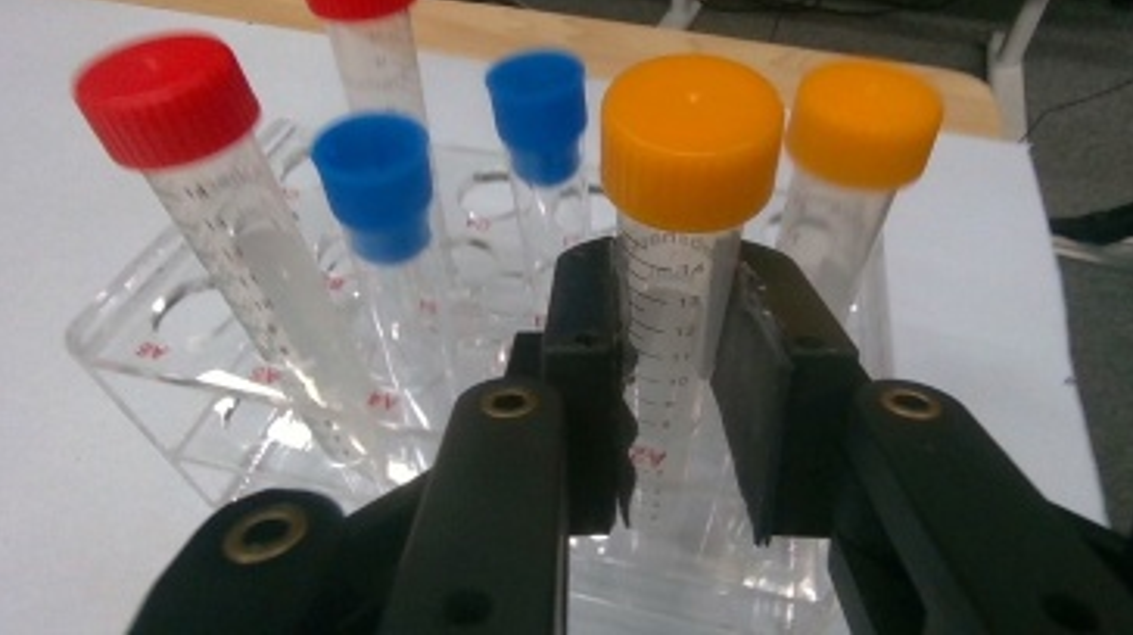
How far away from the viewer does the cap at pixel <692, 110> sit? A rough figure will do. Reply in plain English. It's 0.06 m away.
